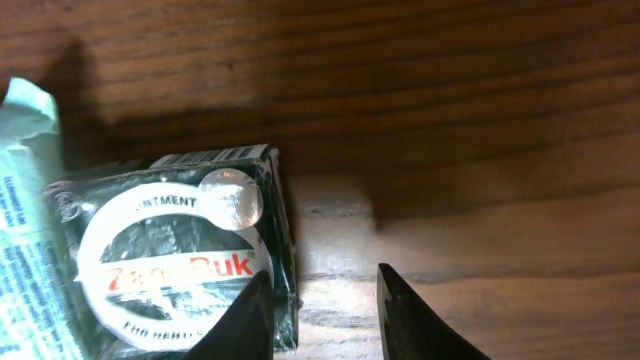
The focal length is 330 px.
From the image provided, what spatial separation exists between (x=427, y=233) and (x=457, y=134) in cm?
3.4

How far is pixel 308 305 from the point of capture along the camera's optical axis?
119mm

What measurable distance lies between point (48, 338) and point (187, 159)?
0.066 meters

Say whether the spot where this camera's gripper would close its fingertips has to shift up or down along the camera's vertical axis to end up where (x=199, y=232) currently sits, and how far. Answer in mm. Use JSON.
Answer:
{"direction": "up", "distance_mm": 20}

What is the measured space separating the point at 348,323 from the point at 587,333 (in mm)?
85

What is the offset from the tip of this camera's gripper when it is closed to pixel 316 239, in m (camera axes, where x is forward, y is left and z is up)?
(0.018, 0.000, 0.014)

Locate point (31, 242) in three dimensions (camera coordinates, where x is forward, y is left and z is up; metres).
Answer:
(0.089, 0.079, -0.018)

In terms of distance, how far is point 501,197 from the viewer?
10.5cm

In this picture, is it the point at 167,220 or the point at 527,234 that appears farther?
the point at 527,234

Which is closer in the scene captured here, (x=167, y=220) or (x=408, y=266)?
(x=167, y=220)

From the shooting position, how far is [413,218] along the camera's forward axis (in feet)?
0.356

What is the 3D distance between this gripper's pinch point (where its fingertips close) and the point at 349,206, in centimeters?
3.1

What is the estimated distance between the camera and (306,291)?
0.387 feet

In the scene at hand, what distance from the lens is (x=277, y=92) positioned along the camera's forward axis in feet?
0.331

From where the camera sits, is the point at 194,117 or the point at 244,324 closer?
the point at 244,324

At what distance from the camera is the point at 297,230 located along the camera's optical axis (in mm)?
112

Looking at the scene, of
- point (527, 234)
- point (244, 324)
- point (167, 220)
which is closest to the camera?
point (244, 324)

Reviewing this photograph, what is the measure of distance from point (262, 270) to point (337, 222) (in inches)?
1.26

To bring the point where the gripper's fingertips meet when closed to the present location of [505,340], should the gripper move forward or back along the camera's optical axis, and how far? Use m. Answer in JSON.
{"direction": "forward", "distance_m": 0.023}

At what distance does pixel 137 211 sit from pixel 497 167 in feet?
0.352

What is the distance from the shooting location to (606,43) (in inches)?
3.61

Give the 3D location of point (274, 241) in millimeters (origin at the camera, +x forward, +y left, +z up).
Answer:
(90, 12, -17)

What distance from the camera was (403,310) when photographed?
7.2 cm

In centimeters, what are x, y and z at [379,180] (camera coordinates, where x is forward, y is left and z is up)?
(10.6, -2.0, -0.1)

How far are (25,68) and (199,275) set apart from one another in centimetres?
8.9

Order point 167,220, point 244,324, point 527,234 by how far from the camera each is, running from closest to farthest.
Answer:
point 244,324
point 167,220
point 527,234

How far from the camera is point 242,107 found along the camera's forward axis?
103 mm
